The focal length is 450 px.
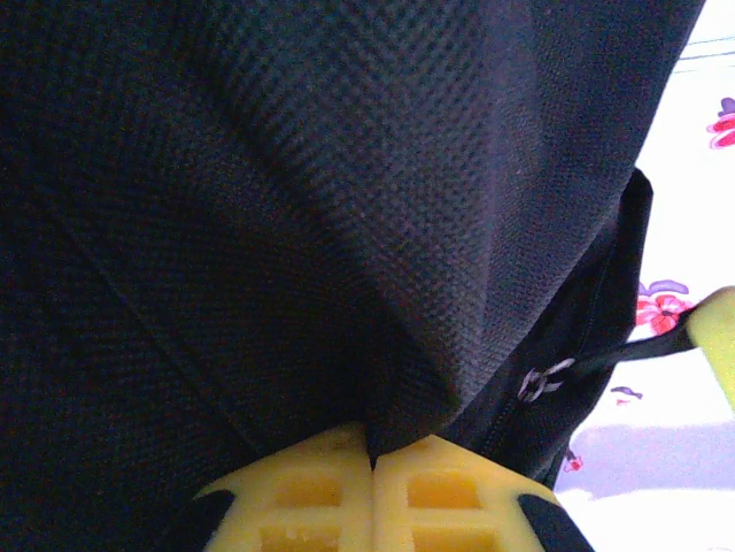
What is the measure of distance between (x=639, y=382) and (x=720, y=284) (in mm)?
174

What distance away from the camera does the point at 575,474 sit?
693 millimetres

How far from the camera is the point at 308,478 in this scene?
7.1cm

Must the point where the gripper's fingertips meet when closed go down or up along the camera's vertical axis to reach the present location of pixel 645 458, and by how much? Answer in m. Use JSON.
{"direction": "down", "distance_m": 0.234}

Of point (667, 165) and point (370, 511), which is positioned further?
point (667, 165)

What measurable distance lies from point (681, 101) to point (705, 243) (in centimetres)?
21.1

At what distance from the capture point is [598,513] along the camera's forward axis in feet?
2.206

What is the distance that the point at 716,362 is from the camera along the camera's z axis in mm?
117

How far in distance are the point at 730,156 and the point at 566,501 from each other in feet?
1.827

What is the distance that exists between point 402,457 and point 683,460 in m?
0.738

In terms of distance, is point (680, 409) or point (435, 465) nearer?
point (435, 465)

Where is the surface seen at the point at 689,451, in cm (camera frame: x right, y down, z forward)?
(44.8, 24.4, 62.2)

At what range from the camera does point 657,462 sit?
2.098 ft

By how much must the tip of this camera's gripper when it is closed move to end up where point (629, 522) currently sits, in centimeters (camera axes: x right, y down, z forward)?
(38.1, 33.0, 55.6)

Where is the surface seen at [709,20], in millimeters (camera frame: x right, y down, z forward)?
(443, -331, 582)

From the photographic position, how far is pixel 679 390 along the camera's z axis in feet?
2.077

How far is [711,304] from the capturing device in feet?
0.406

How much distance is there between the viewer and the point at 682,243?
643 millimetres

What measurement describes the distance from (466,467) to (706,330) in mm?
94

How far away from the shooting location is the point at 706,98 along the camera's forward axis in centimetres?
63.9

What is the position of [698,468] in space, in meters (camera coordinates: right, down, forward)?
(0.456, 0.265, 0.615)

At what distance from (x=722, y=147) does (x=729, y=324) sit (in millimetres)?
675

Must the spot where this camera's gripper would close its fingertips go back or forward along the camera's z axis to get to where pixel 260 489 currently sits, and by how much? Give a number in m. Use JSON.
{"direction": "back", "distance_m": 0.030}

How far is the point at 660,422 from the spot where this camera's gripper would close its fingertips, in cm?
71.3

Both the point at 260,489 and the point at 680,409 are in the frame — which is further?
the point at 680,409
